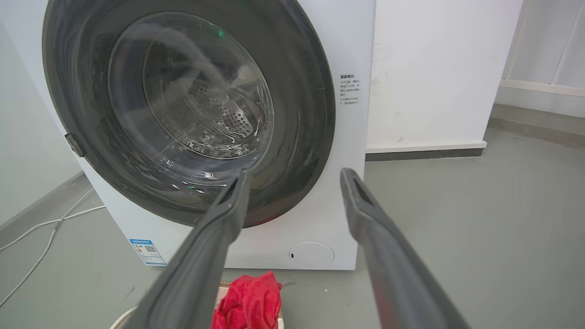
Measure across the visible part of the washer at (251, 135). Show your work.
True span ≈ 54.0 cm
Opposite edges: (63, 135), (365, 135)
Apparent span = 365 − 63 = 302 px
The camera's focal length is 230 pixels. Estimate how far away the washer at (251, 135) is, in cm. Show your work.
Depth = focal length × true span / apparent span = 230 × 54.0 / 302 = 41.1 cm
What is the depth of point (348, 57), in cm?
32.6
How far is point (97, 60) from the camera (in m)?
0.357
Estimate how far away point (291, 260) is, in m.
0.591
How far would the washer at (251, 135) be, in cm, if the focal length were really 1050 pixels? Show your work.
Depth = focal length × true span / apparent span = 1050 × 54.0 / 302 = 187.7 cm
